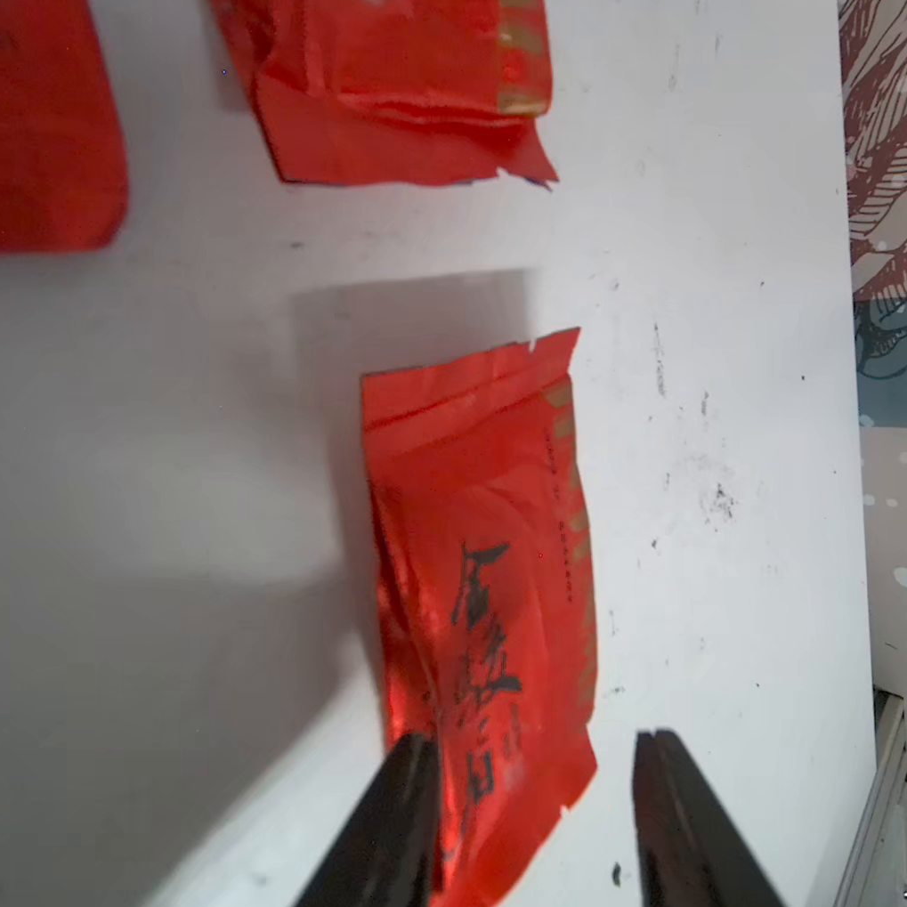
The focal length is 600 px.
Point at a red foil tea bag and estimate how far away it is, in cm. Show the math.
Location: (489, 633)
Opposite edges: (469, 356), (501, 898)
Size in pixels = √((501 - 469)² + (898 - 356)²) = 543 px
True size ≈ 10.1 cm
Depth = focal length · true size / size in pixels = 600 · 10.1 / 543 = 11.2 cm
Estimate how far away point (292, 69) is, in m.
0.08
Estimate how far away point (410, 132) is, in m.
0.10
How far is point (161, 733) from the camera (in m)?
0.08
